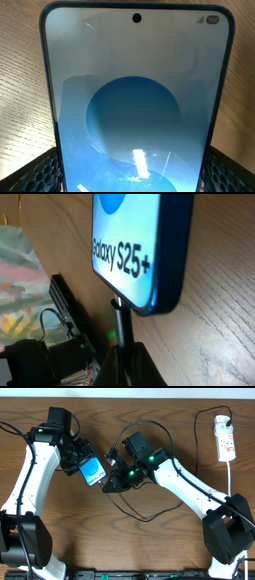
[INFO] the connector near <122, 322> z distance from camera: 8.4 centimetres.
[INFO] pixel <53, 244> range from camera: 48.8 centimetres.
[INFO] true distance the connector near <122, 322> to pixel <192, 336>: 17.1 centimetres.
